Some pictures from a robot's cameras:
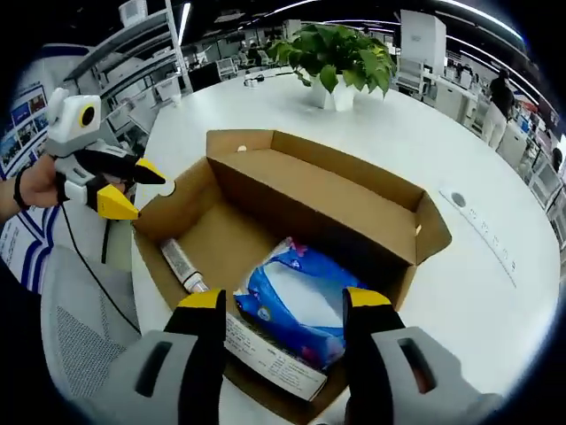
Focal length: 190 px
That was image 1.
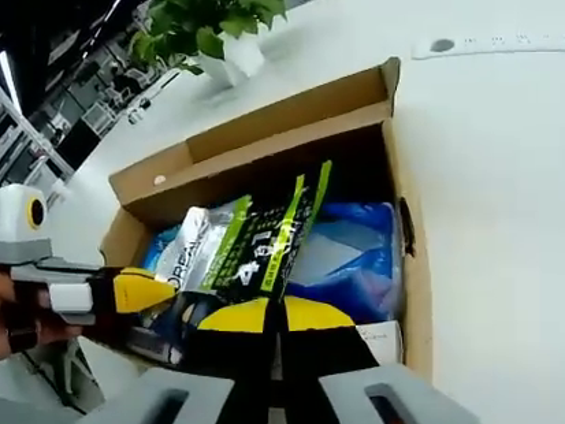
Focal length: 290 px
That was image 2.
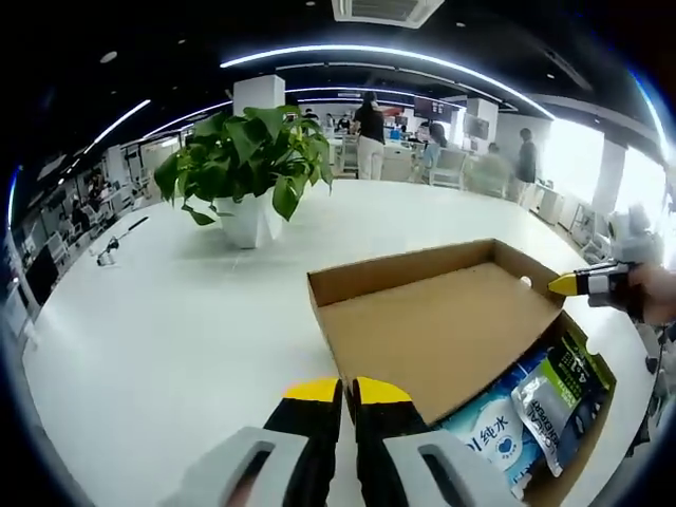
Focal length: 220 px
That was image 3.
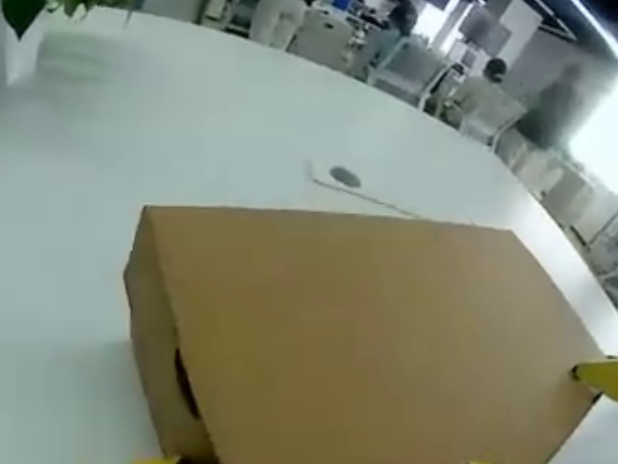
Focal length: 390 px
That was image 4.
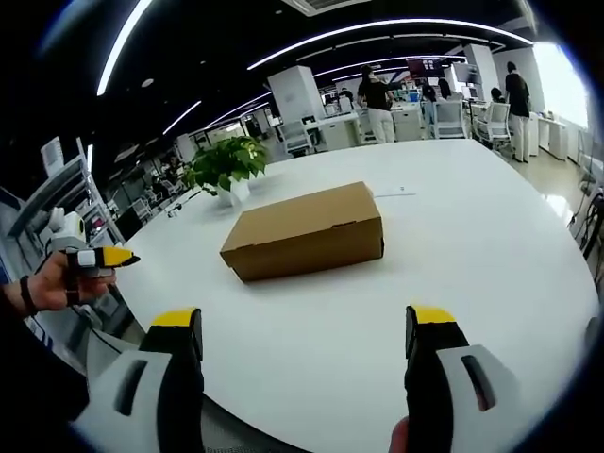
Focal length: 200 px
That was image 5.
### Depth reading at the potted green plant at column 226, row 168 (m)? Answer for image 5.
0.721 m

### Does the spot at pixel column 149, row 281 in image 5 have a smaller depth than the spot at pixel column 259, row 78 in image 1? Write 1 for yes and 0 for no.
1

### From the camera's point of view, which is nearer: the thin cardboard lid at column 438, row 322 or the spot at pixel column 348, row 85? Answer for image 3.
the thin cardboard lid at column 438, row 322

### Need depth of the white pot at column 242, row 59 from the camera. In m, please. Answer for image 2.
0.582 m

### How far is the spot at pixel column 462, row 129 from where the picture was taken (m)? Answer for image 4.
2.804 m

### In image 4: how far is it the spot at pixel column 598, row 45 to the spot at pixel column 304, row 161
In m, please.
5.449 m

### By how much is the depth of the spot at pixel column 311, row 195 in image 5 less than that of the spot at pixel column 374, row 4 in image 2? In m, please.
0.108 m

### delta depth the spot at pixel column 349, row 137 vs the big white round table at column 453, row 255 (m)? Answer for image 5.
2.706 m

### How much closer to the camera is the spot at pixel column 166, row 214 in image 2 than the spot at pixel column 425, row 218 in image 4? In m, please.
0.191 m

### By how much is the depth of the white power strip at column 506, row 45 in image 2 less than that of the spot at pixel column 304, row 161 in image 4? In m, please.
0.208 m

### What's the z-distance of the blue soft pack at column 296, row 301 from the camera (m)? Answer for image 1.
0.149 m

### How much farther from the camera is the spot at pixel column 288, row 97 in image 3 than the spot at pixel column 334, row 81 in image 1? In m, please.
4.031 m

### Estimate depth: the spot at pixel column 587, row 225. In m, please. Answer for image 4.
3.719 m

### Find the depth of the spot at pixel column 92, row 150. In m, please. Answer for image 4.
0.310 m

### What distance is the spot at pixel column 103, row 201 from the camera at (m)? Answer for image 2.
0.657 m

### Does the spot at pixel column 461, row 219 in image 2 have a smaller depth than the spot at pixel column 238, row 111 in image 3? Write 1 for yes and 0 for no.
1

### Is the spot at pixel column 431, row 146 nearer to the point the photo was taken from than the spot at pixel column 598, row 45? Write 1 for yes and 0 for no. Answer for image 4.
1

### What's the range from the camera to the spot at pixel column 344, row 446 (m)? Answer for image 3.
0.172 m

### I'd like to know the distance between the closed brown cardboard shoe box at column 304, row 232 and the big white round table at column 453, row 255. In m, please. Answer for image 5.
0.271 m

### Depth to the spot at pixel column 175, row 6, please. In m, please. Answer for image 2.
0.412 m

